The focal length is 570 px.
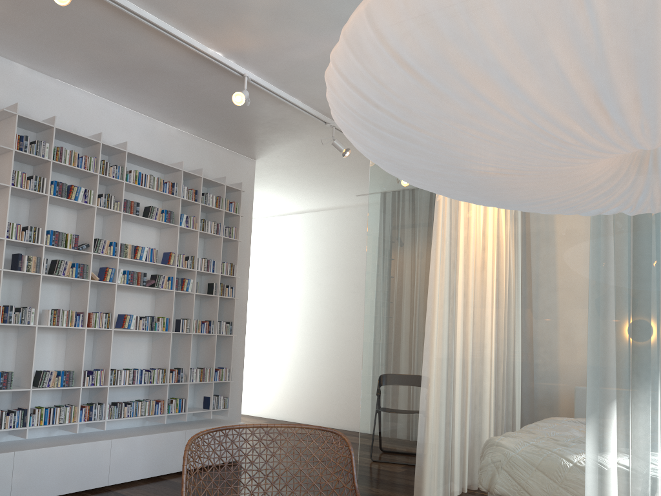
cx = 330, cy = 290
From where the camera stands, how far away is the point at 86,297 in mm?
3907

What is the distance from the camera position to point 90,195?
12.9 ft

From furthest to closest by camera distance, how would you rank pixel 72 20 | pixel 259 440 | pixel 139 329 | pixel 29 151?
pixel 139 329, pixel 29 151, pixel 72 20, pixel 259 440

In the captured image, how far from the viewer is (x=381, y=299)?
2.98 m

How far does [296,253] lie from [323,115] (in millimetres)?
3389

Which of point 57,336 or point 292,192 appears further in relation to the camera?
point 292,192

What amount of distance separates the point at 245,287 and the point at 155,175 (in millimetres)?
1363

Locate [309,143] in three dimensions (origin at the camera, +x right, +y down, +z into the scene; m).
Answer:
(-0.19, -1.30, 5.04)

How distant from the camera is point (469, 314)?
2689 mm

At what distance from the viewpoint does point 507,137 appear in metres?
1.09

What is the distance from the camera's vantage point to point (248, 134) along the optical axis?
4885 mm

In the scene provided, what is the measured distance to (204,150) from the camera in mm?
5068

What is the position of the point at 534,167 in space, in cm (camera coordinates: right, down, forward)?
(44, -27, 123)

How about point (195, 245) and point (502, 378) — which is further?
point (195, 245)

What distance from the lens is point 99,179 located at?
161 inches

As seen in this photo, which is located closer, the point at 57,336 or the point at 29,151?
the point at 29,151

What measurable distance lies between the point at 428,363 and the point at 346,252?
4468 millimetres

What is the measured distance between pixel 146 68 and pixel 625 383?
3345 mm

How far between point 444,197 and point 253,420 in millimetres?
5306

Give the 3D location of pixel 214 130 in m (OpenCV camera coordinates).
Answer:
(-0.98, -1.36, 4.83)

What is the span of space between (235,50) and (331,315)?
419 centimetres

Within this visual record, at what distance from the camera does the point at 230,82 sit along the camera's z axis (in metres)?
3.90

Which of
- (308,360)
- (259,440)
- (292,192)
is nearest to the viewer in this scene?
(259,440)
